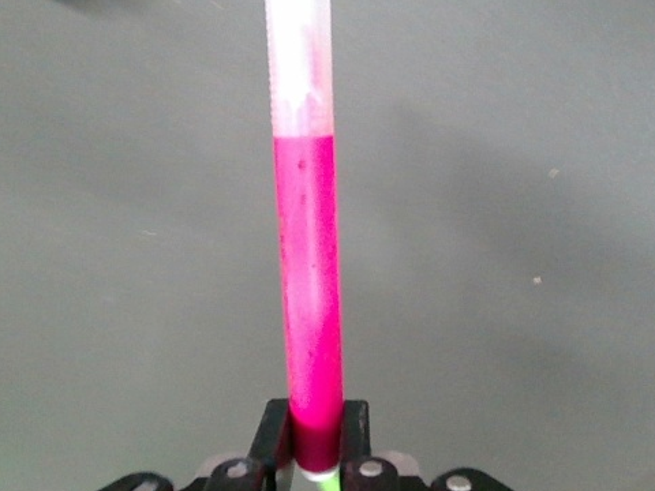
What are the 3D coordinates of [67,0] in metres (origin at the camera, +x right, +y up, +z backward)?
(-0.160, 0.151, -0.335)

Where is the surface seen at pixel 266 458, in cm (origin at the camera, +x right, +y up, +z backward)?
(-1.4, -5.1, -12.6)

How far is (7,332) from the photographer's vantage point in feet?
1.463

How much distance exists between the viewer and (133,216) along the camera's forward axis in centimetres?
38.2

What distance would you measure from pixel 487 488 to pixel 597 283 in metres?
0.267

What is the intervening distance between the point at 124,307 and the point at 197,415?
108mm

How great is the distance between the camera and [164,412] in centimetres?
44.4

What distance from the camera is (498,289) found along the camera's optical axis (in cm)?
34.6

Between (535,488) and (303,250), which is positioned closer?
(303,250)

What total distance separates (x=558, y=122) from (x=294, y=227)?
0.235 m

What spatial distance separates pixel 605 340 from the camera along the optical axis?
34.3 centimetres

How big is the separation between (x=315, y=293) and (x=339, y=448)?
4.5 centimetres

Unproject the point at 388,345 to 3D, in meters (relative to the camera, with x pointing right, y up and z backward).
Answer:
(0.044, -0.072, -0.378)

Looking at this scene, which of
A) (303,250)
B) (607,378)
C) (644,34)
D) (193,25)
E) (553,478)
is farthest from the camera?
(553,478)

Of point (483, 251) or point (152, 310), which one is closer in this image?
point (483, 251)

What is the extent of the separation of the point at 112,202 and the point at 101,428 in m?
0.214

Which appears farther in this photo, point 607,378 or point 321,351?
point 607,378

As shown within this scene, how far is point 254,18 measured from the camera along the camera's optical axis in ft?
1.037

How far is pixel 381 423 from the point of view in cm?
40.4

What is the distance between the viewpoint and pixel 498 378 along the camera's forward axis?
0.369 meters

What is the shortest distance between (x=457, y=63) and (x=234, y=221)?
17.7cm

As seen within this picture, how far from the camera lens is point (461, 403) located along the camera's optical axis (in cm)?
38.3

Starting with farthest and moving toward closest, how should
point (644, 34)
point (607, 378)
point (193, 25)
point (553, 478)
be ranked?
point (553, 478), point (607, 378), point (193, 25), point (644, 34)
